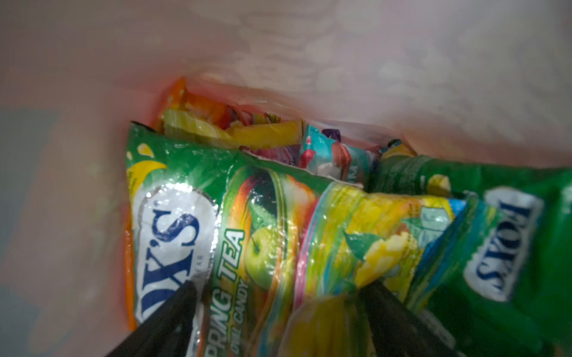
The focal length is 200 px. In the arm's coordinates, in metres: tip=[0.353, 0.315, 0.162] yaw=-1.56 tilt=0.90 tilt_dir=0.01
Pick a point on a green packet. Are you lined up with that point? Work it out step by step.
Green packet: pixel (509, 293)
Going straight down, the gripper lands at: (279, 291)
Error right in the picture ≈ 0.085 m
Error up in the picture ≈ 0.000 m
Picture right, in the arm's axes = (cos(yaw), sin(yaw)) = (cos(-1.56), sin(-1.56)) = (0.011, -1.000)
Picture up, in the arm's axes = (-sin(yaw), cos(yaw)) = (1.000, 0.011)
Move = error right × picture right + error up × picture up = 0.085 × (0.011, -1.000) + 0.000 × (1.000, 0.011) = (0.001, -0.085) m
Goal = tip + move = (0.353, 0.315) + (0.001, -0.085) = (0.354, 0.230) m
Distance to move = √(0.001² + (-0.085)²) = 0.085 m
Lined up (within 0.02 m)? 0.085 ≥ 0.02, so no
